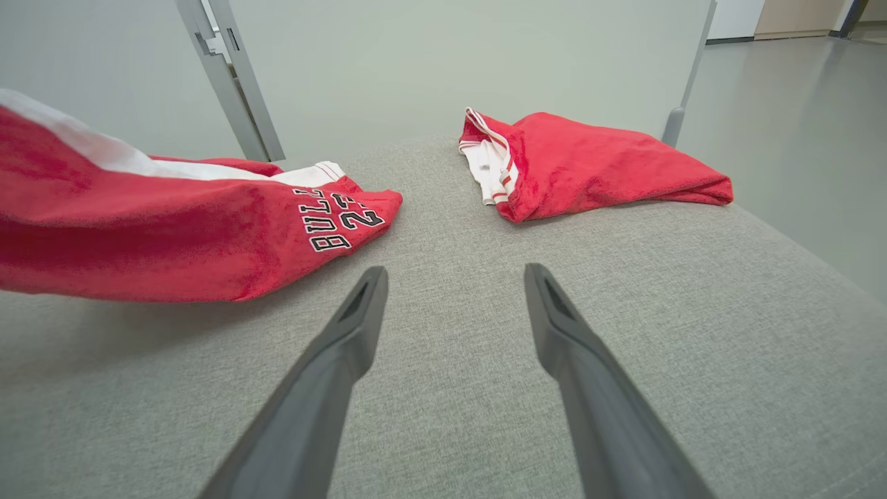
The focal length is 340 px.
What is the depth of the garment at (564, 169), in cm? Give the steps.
Actual span ≈ 23.6 cm
Endpoints: (468, 163), (730, 182)
Span in pixels = sqrt((730 - 468)^2 + (182 - 163)^2) = 263 px
Depth = focal length * actual span / span in pixels = 340 * 23.6 / 263 = 30.5 cm
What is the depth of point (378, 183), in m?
0.343
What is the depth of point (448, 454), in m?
0.159
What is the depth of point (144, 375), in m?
0.189
